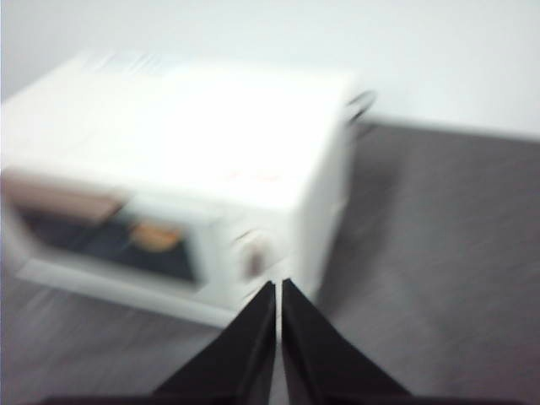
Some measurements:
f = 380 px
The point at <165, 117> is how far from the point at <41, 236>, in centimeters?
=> 21.1 cm
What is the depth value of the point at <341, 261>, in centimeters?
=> 47.7 cm
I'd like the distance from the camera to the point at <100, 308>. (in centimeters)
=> 45.2 cm
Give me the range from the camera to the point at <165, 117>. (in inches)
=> 14.4 in
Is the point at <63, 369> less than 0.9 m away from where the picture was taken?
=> yes
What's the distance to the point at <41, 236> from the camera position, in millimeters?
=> 433 mm
